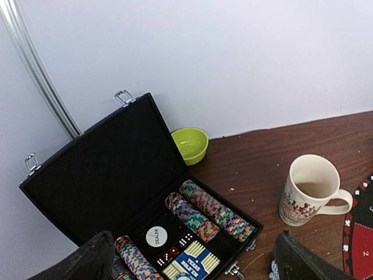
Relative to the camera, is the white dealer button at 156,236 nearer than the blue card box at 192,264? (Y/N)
N.

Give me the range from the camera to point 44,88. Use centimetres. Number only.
38.9

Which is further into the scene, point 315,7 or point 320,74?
point 320,74

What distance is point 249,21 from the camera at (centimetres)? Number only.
36.0

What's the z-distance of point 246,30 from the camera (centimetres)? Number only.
37.4

